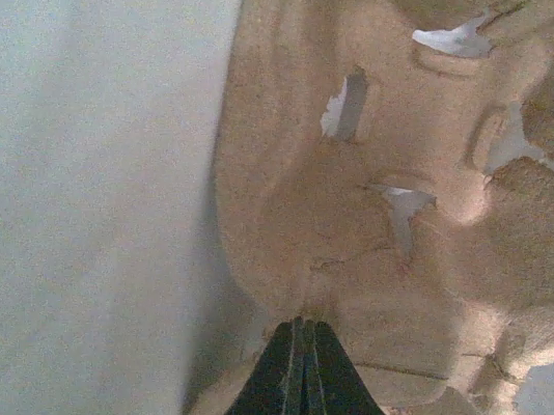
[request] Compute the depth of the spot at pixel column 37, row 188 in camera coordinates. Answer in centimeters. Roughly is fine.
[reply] 10 centimeters.
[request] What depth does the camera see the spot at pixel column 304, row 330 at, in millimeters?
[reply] 88 millimeters.
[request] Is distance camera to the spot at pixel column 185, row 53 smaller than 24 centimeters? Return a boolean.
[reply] True
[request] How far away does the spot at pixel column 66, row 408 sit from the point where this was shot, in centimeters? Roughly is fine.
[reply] 13 centimeters.
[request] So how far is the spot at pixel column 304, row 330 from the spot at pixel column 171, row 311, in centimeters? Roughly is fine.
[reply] 6 centimeters.
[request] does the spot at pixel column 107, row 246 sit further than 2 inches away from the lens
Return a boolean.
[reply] True
